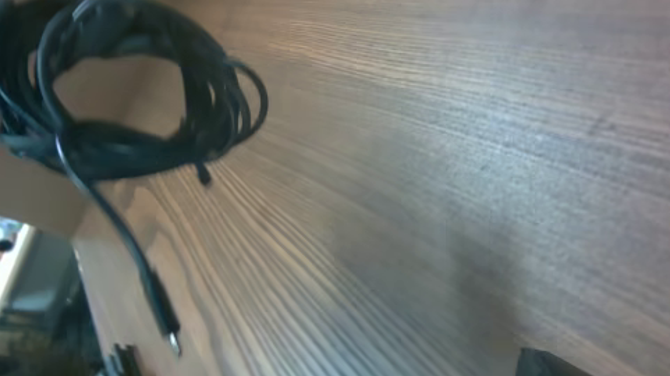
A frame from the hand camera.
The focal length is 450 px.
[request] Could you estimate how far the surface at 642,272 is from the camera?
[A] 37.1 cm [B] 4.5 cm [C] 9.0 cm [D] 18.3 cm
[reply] [D] 18.3 cm
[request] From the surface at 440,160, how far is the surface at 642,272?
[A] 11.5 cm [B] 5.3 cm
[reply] [A] 11.5 cm
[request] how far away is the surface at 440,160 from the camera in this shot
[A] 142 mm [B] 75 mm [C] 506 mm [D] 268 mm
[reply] [D] 268 mm
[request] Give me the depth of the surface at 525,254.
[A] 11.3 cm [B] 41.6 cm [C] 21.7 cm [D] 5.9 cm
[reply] [C] 21.7 cm
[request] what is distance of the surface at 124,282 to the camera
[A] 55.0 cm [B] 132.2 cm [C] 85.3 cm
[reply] [A] 55.0 cm
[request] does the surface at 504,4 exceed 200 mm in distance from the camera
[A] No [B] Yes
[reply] [B] Yes
